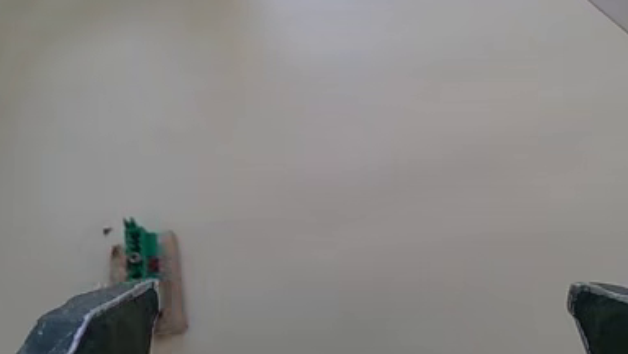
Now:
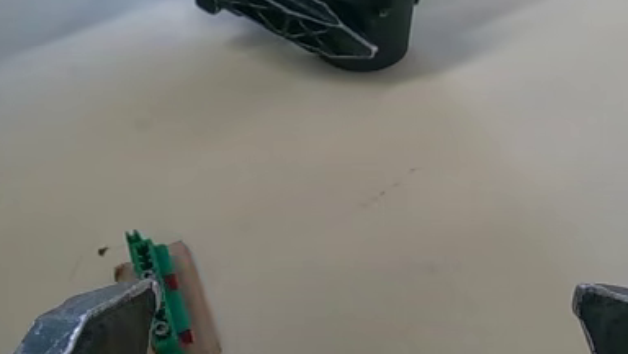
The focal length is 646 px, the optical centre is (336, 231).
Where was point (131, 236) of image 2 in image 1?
[128, 222]
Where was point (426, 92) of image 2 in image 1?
[407, 124]
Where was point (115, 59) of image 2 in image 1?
[147, 63]
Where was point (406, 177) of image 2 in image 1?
[373, 199]
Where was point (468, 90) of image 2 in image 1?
[445, 127]
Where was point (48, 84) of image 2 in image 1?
[87, 78]
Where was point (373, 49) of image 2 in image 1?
moved
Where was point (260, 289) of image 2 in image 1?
[230, 279]
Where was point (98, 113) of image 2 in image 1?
[125, 110]
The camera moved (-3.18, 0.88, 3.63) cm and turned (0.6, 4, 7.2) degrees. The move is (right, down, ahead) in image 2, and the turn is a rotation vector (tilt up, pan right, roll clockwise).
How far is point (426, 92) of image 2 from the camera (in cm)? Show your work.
Same point in image 1: (407, 124)
Lens distortion: small
Corrected for the turn = (407, 124) rotated by (-0.6, -4, -7.2) degrees = (348, 126)
Disparity in x = 348 - 426 = -78 px
Pixels from centre = 348 - 336 = 12 px
Depth = (focal length * move right - pixels from centre * move ahead) / disparity = (646 * (-3.18) - 12 * 3.63) / (-78) = (-2054.28 - 43.56) / (-78) = -2097.84 / (-78) = 26.9 cm
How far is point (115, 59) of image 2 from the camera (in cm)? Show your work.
Same point in image 1: (147, 63)
Lens distortion: small
Corrected for the turn = (147, 63) rotated by (-0.6, -4, -7.2) degrees = (78, 95)
Disparity in x = 78 - 115 = -37 px
Pixels from centre = 78 - 336 = -258 px
Depth = (focal length * move right - pixels from centre * move ahead) / disparity = (646 * (-3.18) - (-258) * 3.63) / (-37) = (-2054.28 - (-936.54)) / (-37) = -1117.74 / (-37) = 30.2 cm
